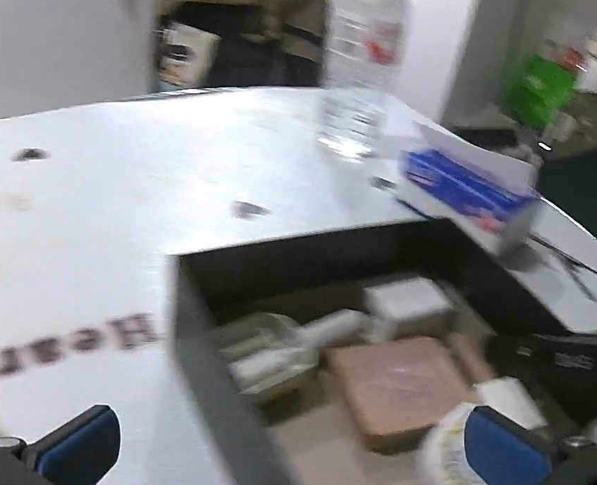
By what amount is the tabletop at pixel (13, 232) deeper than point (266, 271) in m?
0.058 metres
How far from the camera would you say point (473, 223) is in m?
0.430 metres
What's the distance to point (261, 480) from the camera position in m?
0.190 metres
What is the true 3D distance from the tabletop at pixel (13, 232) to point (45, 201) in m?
0.047 metres
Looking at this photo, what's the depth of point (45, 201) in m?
0.389 metres
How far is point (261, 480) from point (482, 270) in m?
0.201 metres
